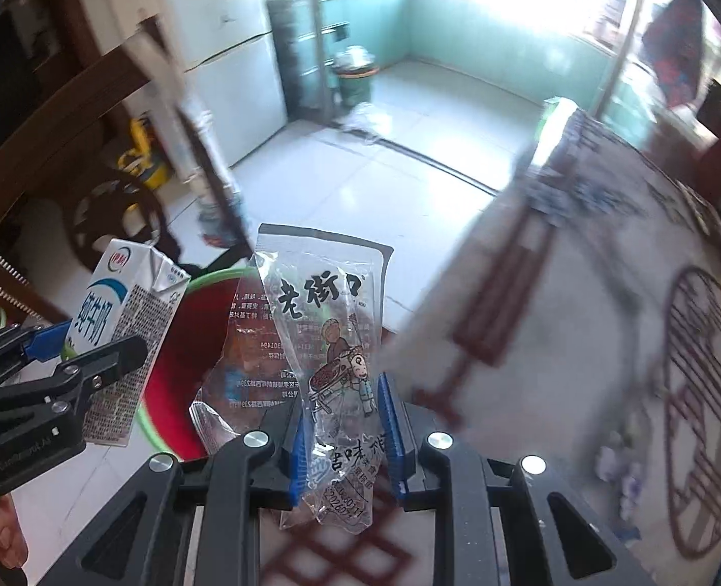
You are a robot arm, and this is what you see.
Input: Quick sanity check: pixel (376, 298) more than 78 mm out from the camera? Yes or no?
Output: yes
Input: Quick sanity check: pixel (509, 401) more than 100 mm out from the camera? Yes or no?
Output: yes
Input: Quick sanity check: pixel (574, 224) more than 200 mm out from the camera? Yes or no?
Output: yes
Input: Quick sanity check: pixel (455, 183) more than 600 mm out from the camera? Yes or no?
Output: yes
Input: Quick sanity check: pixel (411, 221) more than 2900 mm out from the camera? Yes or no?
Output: no
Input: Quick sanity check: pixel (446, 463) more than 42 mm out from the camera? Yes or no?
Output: yes
